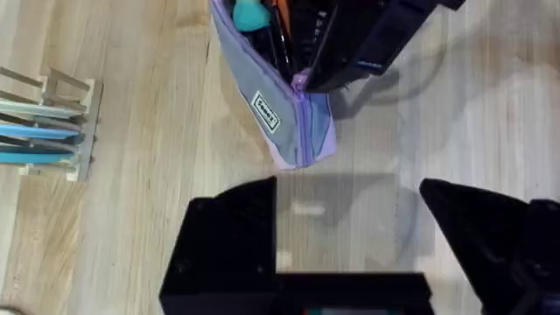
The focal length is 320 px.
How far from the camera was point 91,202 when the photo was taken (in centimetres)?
38.6

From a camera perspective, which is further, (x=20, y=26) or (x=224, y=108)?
(x=20, y=26)

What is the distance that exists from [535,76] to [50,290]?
0.597m

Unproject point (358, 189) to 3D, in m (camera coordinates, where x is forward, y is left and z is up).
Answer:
(0.347, -0.088, -0.031)

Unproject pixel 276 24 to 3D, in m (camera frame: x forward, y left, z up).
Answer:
(0.347, 0.002, 0.149)

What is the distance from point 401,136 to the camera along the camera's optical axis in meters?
0.349

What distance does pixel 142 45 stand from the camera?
0.405m

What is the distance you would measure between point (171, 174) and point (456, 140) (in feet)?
1.055

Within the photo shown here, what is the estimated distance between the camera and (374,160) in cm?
34.9

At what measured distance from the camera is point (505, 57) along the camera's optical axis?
345mm

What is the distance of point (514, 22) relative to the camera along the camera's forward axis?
13.75 inches

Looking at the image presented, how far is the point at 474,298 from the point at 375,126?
20.1 cm

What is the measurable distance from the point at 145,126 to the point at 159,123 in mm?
18

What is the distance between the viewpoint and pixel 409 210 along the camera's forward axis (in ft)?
1.107

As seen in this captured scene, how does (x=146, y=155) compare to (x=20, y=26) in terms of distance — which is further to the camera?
(x=20, y=26)

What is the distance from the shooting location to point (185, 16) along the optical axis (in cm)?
40.3

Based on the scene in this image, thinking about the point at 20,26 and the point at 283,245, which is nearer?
the point at 283,245

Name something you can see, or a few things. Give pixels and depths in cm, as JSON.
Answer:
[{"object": "wooden rack", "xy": [53, 124], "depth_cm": 33.8}, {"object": "bag", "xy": [282, 122], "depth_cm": 30.2}]
